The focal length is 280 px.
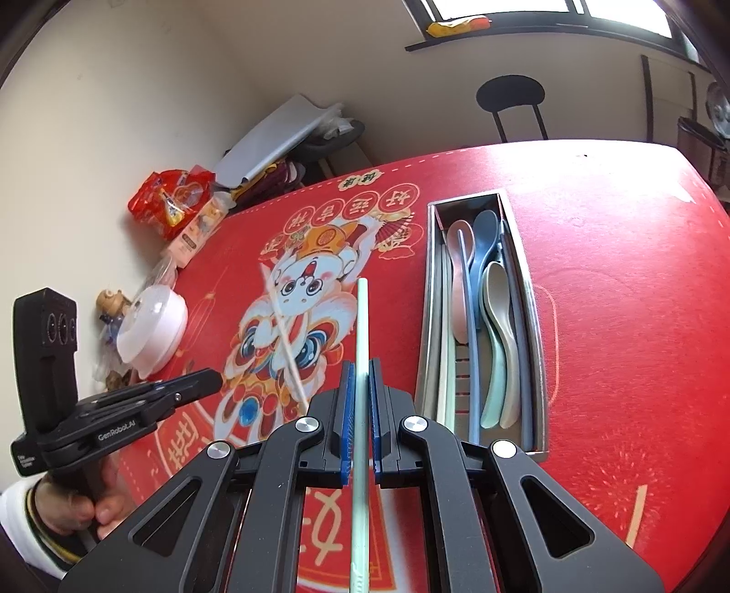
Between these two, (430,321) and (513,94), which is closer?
(430,321)

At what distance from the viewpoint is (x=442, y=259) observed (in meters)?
0.291

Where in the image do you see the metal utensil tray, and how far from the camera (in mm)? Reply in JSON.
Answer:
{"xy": [531, 319], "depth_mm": 187}

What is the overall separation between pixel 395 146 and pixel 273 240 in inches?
35.45

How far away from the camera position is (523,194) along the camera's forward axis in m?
0.320

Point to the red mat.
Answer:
(615, 273)

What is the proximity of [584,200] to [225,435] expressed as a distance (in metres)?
0.563

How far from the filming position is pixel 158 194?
2.181 ft

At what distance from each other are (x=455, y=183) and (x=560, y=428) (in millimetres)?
371

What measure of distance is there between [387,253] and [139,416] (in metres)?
0.328

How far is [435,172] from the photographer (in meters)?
0.440

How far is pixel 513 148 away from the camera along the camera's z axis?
391mm

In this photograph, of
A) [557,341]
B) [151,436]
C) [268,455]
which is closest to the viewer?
[268,455]

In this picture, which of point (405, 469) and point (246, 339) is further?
point (246, 339)

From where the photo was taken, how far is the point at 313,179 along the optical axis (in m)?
1.076

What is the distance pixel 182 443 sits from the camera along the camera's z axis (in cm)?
33.1

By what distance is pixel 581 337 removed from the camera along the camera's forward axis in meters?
0.191

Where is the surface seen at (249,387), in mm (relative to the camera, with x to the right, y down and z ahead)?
(-144, 111, 337)

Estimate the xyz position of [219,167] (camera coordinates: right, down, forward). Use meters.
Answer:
(-0.550, -0.533, 0.915)
